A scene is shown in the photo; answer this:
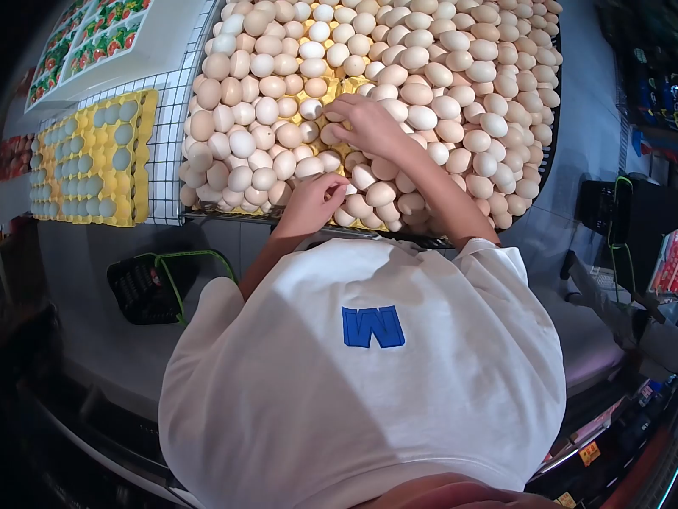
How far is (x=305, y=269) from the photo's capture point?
0.272m

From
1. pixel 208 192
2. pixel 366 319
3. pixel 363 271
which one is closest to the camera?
pixel 366 319

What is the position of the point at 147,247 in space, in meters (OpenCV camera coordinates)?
(-1.245, -0.052, 1.340)

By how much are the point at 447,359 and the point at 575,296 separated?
2.473 metres

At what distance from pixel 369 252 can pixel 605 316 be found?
227.7 centimetres

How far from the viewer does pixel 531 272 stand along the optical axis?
1687 mm

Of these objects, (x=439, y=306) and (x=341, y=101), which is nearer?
(x=439, y=306)

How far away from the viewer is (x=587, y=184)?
1208mm

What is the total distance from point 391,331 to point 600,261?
2.803m

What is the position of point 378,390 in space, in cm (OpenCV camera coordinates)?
(2.7, 9.9, 16.9)

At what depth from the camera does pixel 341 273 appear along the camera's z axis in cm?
29.5

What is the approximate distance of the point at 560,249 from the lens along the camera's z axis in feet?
5.024

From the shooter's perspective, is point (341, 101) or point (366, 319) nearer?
point (366, 319)

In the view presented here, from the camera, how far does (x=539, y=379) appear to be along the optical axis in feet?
0.496

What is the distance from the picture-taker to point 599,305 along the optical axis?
1203 mm

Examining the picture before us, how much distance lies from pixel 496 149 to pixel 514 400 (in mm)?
399

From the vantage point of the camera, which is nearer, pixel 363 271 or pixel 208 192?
pixel 363 271

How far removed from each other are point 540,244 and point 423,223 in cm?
172.0

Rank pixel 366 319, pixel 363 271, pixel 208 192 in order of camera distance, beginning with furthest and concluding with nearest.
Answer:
pixel 208 192
pixel 363 271
pixel 366 319

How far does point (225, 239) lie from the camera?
1.408m

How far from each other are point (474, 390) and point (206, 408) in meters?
0.205

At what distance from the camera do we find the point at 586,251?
1470 mm

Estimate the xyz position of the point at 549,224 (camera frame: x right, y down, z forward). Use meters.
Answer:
(1.564, -0.238, 1.472)
